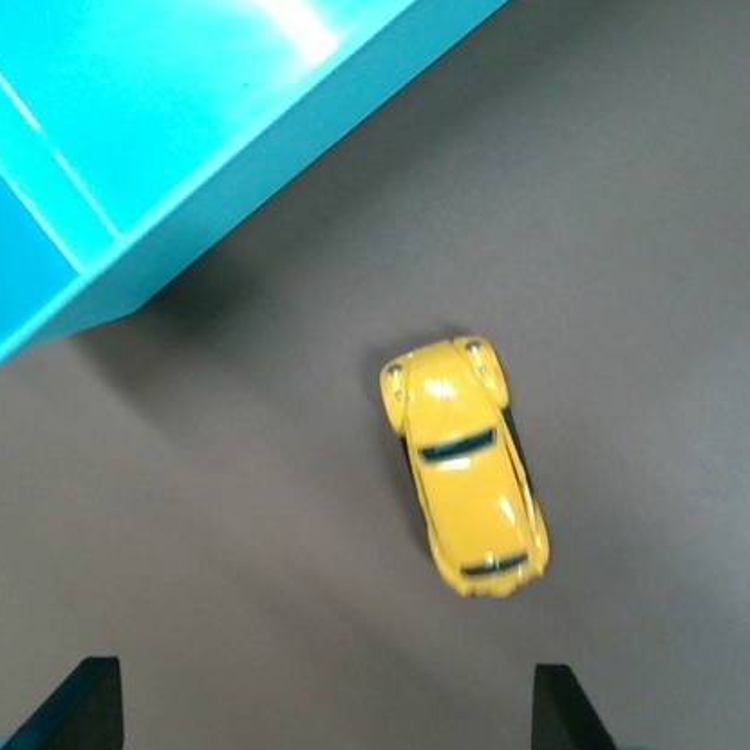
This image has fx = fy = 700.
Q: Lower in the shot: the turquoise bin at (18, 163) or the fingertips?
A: The fingertips are lower in the shot.
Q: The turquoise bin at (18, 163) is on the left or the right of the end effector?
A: My answer: left.
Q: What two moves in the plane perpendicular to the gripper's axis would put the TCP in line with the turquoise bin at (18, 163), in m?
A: It's 0.131 m left and 0.161 m up.
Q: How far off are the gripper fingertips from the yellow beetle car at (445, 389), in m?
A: It's 0.130 m.
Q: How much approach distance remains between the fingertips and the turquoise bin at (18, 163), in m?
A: 0.127 m from the fingertips.
